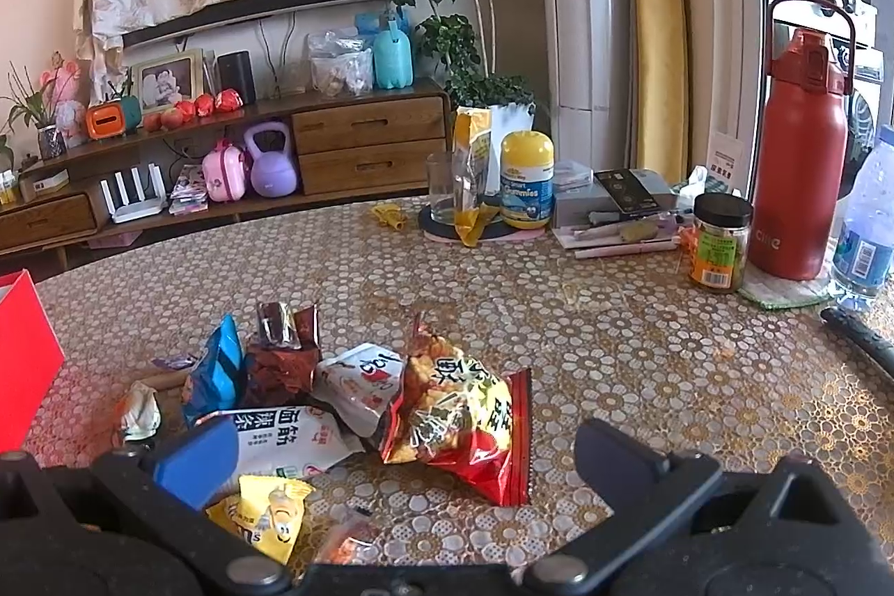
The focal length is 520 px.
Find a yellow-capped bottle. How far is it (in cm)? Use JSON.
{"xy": [526, 151], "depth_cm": 54.3}
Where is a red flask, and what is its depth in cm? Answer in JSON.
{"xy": [805, 129], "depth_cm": 38.0}
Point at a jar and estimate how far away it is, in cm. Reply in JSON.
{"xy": [724, 216], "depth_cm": 40.9}
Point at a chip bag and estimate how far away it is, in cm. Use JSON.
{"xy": [457, 418], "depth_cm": 27.4}
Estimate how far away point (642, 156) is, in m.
1.50
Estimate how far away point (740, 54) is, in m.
1.19
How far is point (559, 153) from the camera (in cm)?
172.9
